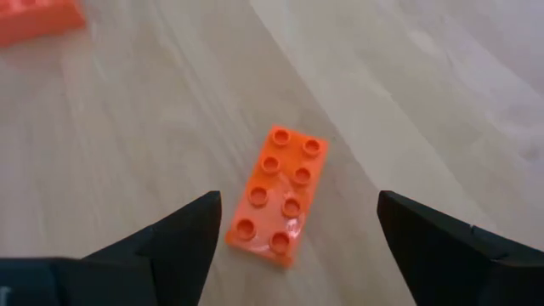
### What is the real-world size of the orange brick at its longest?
around 0.065 metres

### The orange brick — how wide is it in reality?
around 0.033 metres

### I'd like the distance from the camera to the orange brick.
around 0.133 metres

